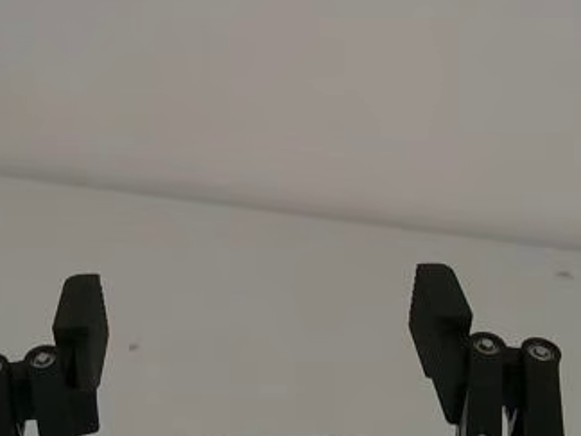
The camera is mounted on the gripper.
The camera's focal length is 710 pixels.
range the surface at (556, 307) to the surface at (88, 160) ... 33.2 cm.
range the surface at (29, 45) to the surface at (173, 26) ... 10.2 cm.
range the surface at (524, 52) to the surface at (234, 264) ... 21.8 cm.
camera depth of the surface at (88, 160) ... 50.9 cm.
the surface at (556, 307) camera distance ... 44.5 cm.
the surface at (173, 26) distance from viewpoint ... 44.3 cm.
the surface at (524, 52) depth estimate ... 43.0 cm.
